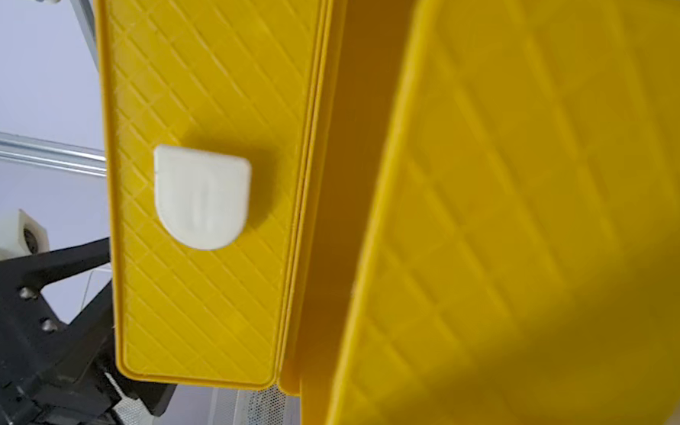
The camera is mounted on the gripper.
What distance is point (410,398) from the camera at? Tell me briefly.
From where the picture was taken, point (410,398) is about 0.092 m away.
Is the camera closer to point (304,242) than to point (391,251)? Return a boolean.
false
How far back from the lens is point (425,206)? Tell me briefly.
Relative to the camera, point (425,206) sits at a depth of 0.074 m.
